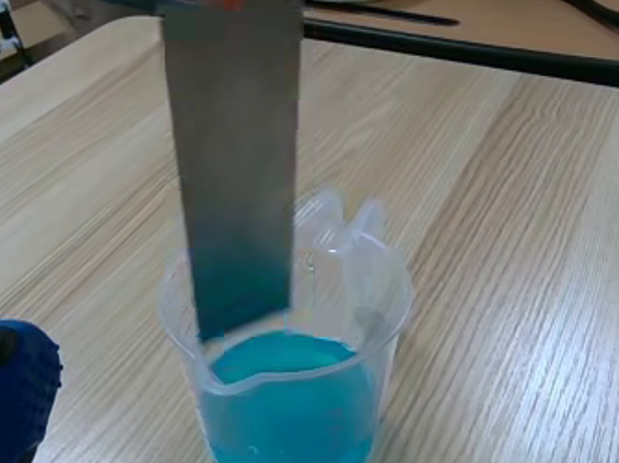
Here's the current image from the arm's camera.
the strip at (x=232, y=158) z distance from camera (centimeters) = 22.9
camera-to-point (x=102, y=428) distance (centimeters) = 32.6
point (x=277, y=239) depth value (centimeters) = 26.1
